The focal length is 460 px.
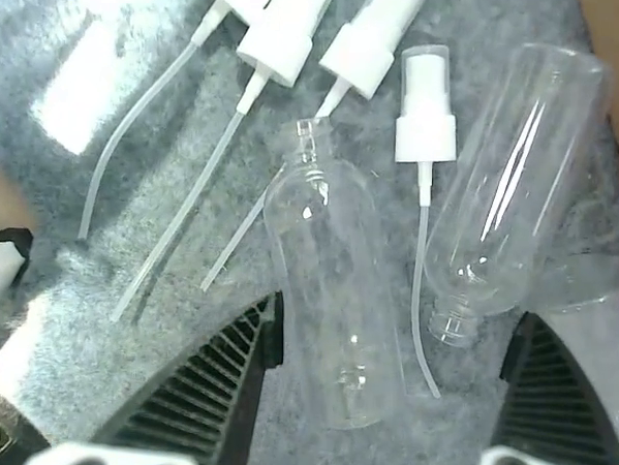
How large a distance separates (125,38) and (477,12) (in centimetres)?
13.4

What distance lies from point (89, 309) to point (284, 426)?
0.330 ft

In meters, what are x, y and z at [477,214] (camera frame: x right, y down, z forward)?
(0.068, -0.007, 0.186)

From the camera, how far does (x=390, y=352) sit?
0.682 feet

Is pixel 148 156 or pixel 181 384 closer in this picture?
pixel 181 384

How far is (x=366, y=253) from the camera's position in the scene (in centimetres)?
19.7

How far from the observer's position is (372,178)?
0.626ft

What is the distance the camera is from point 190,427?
8.8 cm

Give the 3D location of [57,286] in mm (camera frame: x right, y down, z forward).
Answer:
(-106, 23, 200)

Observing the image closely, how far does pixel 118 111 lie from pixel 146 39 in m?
0.029

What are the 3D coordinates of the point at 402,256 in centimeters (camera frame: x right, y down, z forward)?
(4.0, 1.0, 19.8)

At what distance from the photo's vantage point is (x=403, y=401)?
0.701 feet

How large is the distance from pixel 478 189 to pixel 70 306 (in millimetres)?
176

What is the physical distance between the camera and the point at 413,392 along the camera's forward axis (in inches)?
8.37

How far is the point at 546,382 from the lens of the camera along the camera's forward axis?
0.095m

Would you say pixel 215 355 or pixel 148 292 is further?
pixel 148 292

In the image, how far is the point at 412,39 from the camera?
180mm

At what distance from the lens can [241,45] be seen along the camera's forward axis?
16.4 centimetres

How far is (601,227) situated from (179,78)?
7.30 inches

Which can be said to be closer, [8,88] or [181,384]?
[181,384]

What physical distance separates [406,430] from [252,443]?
7.2cm
